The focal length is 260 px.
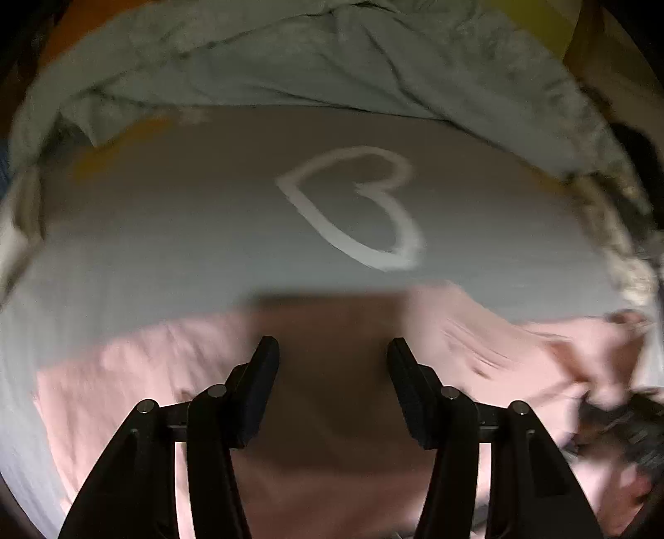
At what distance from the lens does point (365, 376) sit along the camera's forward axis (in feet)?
0.386

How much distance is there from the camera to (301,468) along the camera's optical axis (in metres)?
0.090

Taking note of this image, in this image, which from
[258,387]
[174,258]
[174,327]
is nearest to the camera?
[258,387]

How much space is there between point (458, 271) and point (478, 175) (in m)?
0.145

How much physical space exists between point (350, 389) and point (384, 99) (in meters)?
0.316

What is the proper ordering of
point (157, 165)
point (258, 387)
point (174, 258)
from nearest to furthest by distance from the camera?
point (258, 387)
point (174, 258)
point (157, 165)

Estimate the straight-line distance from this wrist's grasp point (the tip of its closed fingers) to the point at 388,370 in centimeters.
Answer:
3.3

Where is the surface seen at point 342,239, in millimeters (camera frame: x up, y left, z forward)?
(24, -8, 162)

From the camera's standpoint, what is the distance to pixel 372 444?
100 mm

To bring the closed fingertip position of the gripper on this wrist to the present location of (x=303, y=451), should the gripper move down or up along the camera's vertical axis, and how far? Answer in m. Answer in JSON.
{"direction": "down", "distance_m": 0.044}

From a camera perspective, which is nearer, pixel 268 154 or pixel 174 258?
pixel 174 258

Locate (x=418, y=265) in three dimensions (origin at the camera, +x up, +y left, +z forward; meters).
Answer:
(0.007, -0.057, 0.159)

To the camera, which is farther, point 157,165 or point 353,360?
point 157,165

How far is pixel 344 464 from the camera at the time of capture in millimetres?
94

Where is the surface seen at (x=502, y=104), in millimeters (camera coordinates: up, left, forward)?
(240, -240, 233)

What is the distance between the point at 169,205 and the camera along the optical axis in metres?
0.153

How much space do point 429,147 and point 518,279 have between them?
166mm

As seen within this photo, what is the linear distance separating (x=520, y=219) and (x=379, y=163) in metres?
0.156

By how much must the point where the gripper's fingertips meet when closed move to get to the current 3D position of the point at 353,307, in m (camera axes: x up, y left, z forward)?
(0.018, -0.013, 0.007)

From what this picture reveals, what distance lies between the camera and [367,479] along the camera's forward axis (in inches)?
3.57

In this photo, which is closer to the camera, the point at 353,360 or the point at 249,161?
the point at 353,360

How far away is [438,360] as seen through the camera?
0.410 feet

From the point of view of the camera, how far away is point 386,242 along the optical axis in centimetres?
16.6

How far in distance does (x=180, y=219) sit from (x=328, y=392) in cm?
14.2

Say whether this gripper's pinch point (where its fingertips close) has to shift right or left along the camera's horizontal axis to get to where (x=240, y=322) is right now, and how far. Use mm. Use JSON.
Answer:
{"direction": "left", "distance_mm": 45}

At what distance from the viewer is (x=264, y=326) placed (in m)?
0.124

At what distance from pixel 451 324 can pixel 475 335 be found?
1.9cm
